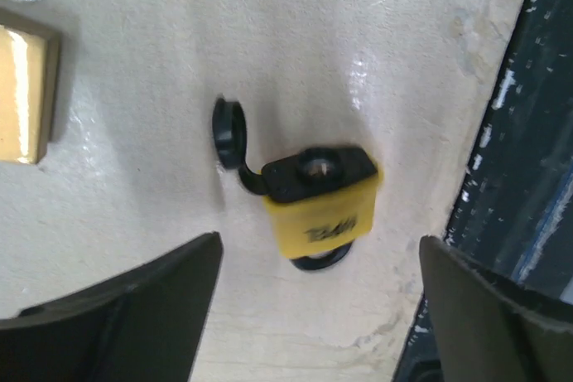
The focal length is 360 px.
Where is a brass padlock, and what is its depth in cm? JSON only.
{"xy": [18, 42], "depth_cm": 10.2}
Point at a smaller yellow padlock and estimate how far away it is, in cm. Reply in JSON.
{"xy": [315, 185], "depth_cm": 14.4}
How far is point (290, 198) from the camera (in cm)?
13.9
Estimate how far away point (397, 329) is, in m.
0.245
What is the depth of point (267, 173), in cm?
14.5
